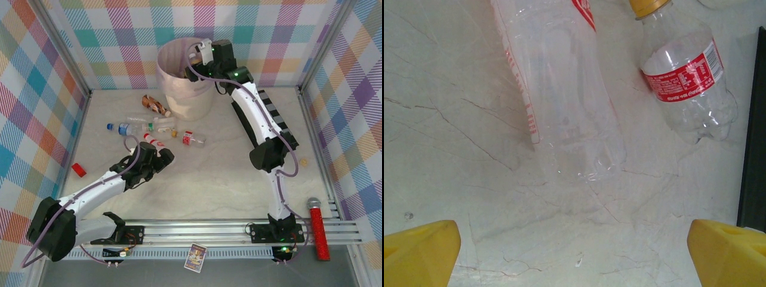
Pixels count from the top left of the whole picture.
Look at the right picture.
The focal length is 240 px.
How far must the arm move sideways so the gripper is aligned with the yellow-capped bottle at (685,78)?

right by 3.7 in

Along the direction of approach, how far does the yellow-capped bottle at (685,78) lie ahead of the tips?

5.1 in

